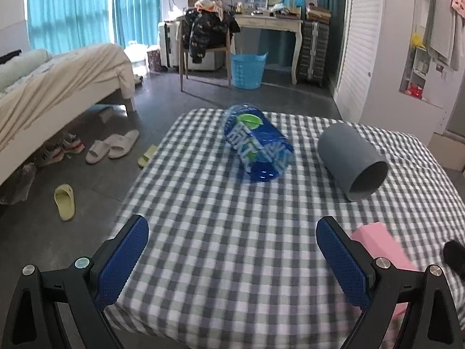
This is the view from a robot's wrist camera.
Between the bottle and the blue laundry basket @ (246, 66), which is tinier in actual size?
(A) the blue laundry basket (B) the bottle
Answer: B
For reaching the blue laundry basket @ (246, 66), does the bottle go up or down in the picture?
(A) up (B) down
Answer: A
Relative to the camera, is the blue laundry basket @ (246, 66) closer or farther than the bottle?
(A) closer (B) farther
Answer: B
